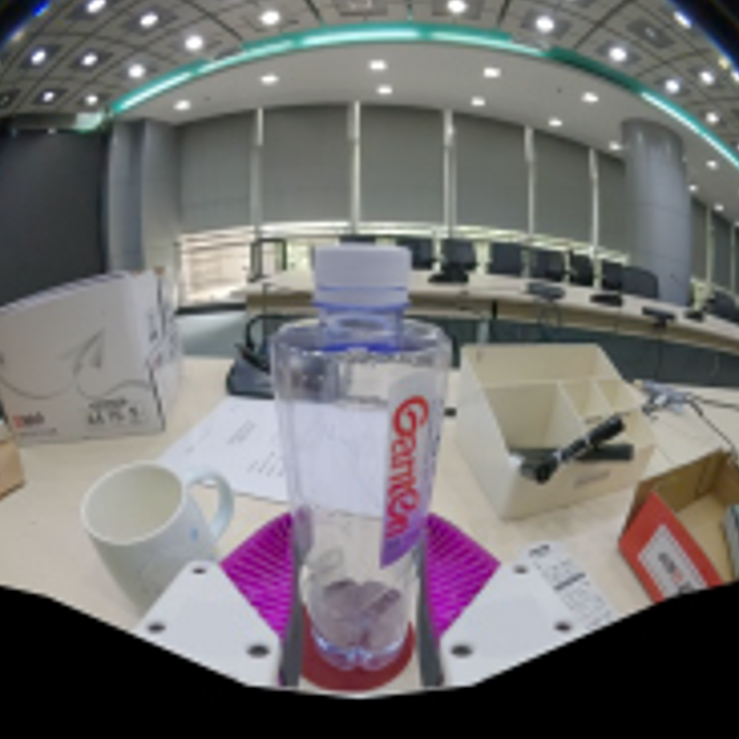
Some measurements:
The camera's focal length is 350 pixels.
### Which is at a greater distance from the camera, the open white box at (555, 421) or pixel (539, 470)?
open white box at (555, 421)

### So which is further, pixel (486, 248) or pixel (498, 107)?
pixel (486, 248)

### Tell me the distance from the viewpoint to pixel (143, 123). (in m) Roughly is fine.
3.1

